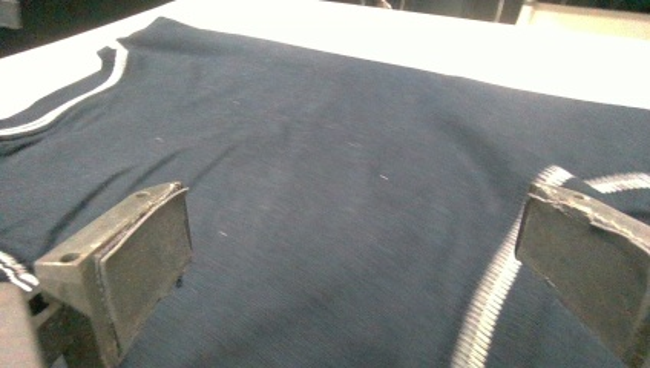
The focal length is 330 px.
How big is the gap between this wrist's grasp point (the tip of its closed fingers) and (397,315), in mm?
60

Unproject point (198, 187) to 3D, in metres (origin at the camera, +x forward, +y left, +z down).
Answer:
(0.207, 0.078, 0.003)

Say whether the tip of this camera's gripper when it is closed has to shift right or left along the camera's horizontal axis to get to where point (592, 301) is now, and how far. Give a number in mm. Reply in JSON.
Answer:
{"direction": "right", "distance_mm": 47}

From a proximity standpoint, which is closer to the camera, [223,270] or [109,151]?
[223,270]

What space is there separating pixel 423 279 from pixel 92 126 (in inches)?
10.86

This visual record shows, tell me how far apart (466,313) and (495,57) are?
29.5 centimetres

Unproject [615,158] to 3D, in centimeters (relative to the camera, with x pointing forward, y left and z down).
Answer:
(19.6, -17.3, -1.5)

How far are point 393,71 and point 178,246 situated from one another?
0.257 metres

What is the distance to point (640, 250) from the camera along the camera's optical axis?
0.199 ft

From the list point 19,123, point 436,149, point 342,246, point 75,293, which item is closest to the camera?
point 75,293

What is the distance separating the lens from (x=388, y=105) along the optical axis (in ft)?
0.862

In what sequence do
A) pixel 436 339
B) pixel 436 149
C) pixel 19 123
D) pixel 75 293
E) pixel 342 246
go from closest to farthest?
pixel 75 293 → pixel 436 339 → pixel 342 246 → pixel 436 149 → pixel 19 123

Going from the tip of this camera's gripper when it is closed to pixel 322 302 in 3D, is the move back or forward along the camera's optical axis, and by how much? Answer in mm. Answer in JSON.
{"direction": "forward", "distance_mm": 34}

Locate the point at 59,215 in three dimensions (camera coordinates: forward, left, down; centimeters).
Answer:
(19.4, 15.6, 1.9)

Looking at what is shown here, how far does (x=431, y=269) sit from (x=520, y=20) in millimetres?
1621

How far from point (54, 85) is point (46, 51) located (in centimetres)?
12.3

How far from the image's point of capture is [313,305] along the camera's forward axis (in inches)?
5.73

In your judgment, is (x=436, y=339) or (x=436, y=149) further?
(x=436, y=149)

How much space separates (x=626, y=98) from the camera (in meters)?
0.270

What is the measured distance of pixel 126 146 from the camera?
0.245 meters

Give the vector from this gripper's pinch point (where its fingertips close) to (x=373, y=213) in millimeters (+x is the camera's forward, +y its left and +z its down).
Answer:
(72, -18, 10)

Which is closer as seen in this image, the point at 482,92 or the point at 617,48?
the point at 482,92

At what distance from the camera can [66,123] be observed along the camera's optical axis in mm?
276

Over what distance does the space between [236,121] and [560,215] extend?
0.230 metres

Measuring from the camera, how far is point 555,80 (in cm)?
29.8

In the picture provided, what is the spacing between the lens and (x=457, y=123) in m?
0.232

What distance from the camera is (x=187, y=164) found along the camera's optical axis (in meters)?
0.225
